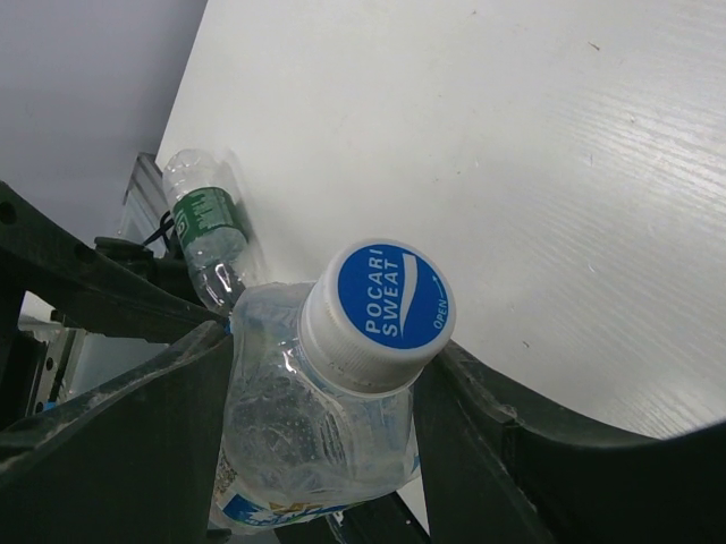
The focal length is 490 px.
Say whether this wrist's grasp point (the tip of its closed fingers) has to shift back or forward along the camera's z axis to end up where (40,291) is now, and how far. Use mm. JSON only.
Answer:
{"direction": "forward", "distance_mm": 30}

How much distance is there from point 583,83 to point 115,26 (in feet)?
1.855

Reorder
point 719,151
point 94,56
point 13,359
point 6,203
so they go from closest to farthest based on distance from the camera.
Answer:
point 6,203, point 13,359, point 719,151, point 94,56

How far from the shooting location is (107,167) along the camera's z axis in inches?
27.05

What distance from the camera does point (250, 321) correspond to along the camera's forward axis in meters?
0.138

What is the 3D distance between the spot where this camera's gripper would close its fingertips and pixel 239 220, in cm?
38.9

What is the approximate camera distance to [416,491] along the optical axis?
33.4 cm

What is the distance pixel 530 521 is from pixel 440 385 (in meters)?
0.044

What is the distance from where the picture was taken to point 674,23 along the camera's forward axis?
249 millimetres

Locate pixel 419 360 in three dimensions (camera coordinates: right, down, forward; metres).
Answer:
(0.011, 0.018, 0.098)

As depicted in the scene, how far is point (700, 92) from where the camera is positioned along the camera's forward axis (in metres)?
0.239

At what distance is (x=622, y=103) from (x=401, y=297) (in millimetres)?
225

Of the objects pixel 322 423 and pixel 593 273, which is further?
pixel 593 273

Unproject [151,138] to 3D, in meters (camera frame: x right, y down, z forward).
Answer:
(-0.312, -0.197, 0.698)

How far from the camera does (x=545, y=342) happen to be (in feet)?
0.924

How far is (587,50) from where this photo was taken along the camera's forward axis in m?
0.277

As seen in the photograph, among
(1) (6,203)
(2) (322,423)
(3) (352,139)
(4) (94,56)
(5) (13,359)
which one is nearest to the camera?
(2) (322,423)

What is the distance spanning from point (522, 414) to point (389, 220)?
0.967 feet

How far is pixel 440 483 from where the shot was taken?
108 millimetres

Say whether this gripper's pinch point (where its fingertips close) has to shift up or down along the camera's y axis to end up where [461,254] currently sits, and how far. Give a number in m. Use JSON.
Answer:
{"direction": "up", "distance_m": 0.029}

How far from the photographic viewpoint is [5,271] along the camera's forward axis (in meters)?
0.164

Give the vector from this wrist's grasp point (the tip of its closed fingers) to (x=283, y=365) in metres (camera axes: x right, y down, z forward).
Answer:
(-0.008, 0.007, -0.019)

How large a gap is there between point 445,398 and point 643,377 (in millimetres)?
187

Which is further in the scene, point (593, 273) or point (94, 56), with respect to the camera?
point (94, 56)

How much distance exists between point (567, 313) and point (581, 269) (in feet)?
0.082

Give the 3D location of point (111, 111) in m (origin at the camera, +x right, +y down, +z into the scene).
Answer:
(-0.344, -0.220, 0.643)

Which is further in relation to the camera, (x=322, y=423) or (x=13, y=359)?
(x=13, y=359)
